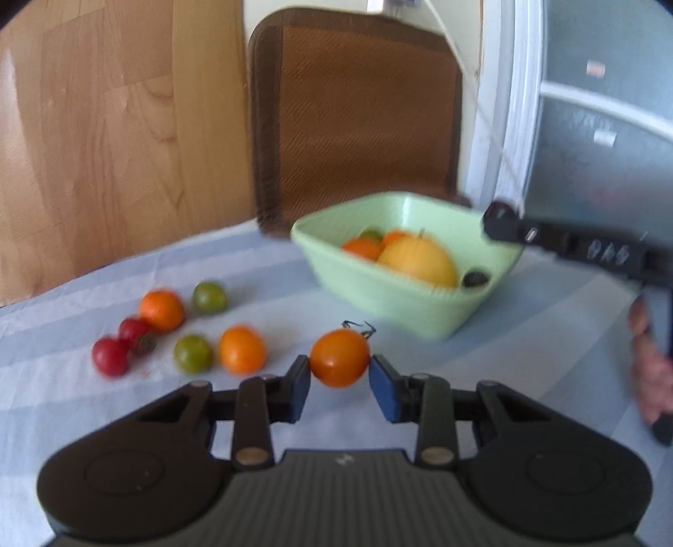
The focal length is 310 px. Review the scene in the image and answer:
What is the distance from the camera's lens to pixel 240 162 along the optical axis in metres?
0.369

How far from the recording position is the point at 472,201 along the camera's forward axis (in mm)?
600

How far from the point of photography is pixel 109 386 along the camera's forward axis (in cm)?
16.8

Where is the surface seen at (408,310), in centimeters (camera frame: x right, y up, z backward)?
(4.3, -1.4, -20.8)

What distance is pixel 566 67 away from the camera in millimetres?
325

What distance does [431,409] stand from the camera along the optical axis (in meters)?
0.081

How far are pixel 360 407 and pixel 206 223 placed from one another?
0.333 meters

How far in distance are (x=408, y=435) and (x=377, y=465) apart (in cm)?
11.5

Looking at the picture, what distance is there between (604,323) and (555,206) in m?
0.313

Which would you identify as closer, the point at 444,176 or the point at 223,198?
the point at 223,198

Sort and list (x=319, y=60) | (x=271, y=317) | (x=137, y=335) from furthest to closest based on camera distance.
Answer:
(x=319, y=60), (x=271, y=317), (x=137, y=335)

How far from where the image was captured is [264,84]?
31.1cm

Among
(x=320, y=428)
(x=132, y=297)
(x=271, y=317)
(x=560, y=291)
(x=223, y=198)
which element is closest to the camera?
(x=320, y=428)

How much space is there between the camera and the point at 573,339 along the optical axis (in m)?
0.220

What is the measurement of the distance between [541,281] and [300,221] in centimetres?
26.3

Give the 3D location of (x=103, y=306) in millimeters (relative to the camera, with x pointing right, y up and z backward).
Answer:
(-245, -18, -249)

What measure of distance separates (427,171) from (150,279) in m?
0.466

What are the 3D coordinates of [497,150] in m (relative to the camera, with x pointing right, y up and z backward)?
(0.306, 0.276, -0.529)

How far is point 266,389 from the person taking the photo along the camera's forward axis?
3.95 inches

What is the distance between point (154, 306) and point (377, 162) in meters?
0.378

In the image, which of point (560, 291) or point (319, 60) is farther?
point (319, 60)

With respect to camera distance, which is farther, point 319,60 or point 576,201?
point 576,201

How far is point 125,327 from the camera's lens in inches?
7.37
